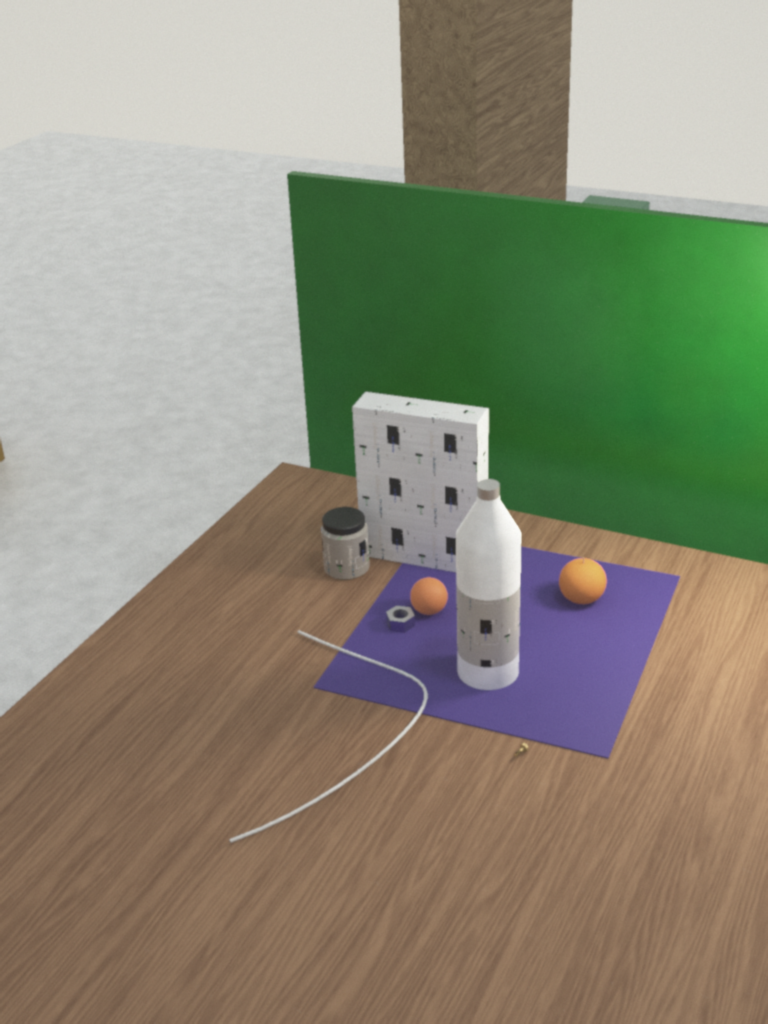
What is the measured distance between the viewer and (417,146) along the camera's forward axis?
2944 millimetres

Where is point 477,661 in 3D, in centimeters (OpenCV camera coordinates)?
(13.1, 20.9, 183.4)

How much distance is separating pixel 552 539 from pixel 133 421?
8.038 ft

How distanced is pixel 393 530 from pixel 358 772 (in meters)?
0.509

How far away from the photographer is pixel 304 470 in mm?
2425

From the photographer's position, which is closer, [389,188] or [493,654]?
[493,654]

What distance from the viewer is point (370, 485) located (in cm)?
208.7

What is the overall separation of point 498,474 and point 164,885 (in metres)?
1.084

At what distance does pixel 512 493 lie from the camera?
7.886ft

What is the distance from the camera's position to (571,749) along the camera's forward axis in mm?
1745

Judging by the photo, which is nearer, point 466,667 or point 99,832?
point 99,832

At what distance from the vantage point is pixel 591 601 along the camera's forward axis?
2.003 metres

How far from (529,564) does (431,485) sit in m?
0.221

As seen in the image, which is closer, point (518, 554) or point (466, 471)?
point (518, 554)

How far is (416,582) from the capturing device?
6.588 ft

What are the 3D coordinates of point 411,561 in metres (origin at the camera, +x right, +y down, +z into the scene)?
(0.045, 0.081, 2.134)

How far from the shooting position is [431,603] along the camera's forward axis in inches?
78.05
